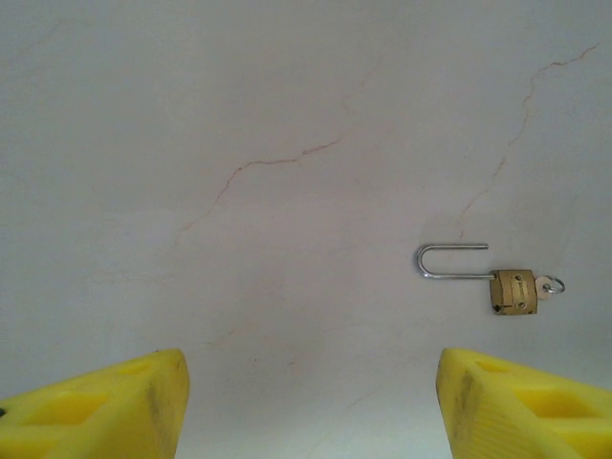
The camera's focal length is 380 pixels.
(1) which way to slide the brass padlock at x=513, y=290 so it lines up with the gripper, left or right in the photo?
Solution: left
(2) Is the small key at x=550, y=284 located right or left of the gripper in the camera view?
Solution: right
